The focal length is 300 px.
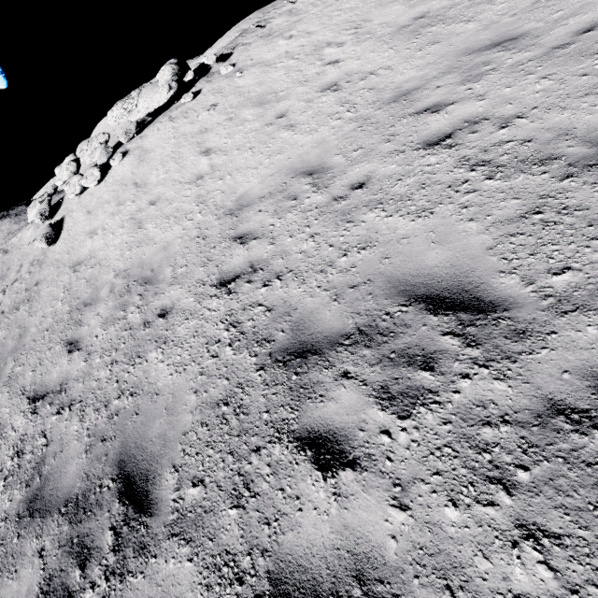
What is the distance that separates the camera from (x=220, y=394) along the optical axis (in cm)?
378

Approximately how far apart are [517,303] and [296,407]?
236 cm

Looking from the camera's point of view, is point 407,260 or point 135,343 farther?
point 135,343

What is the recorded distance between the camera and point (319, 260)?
4.50 meters

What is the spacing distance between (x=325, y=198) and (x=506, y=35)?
4.70 meters

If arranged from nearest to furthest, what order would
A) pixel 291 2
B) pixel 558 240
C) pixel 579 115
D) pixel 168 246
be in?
pixel 558 240, pixel 579 115, pixel 168 246, pixel 291 2

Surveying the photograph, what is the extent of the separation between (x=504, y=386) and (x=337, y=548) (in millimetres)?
1799

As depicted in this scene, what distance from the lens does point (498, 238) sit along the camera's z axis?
10.7 ft

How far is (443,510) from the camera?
6.91 feet

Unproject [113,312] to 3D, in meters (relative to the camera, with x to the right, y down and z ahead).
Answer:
(-3.86, 0.28, 6.23)

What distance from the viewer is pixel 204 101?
10.1 metres

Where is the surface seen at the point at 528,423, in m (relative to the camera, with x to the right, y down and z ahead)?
(1.68, 0.91, 2.19)

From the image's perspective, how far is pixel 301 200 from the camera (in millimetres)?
5637

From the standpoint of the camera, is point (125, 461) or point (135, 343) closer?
point (125, 461)

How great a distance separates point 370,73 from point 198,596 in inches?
370

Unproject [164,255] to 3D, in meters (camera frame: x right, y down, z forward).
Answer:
(-3.02, -0.98, 6.73)

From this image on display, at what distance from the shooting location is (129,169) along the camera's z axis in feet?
31.8

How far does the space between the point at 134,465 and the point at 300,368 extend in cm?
242

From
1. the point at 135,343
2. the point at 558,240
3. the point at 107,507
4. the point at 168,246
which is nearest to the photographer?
the point at 558,240

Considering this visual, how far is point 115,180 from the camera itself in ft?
31.8

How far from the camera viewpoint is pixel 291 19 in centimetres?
1101

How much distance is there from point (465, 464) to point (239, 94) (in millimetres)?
10829
